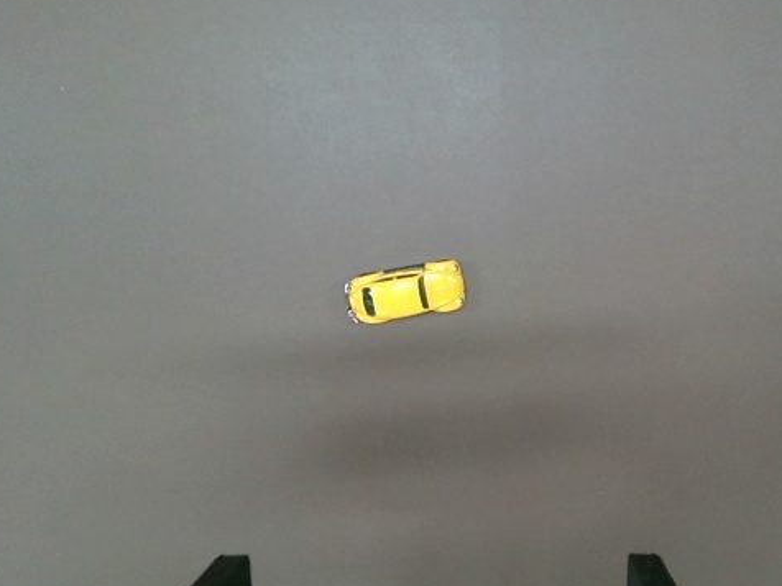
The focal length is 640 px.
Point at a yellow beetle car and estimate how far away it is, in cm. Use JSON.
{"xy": [383, 296], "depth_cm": 57.1}
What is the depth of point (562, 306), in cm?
61.6
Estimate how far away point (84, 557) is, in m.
0.63
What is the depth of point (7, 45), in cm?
53.4
